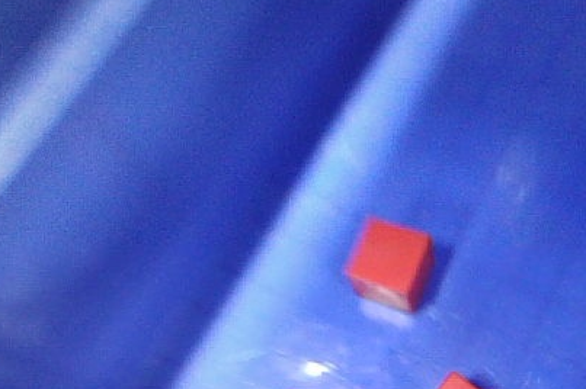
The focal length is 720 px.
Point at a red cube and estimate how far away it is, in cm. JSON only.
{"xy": [387, 269], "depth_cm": 37.2}
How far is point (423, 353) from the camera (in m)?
0.388
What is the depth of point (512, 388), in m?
0.375
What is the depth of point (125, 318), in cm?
36.6
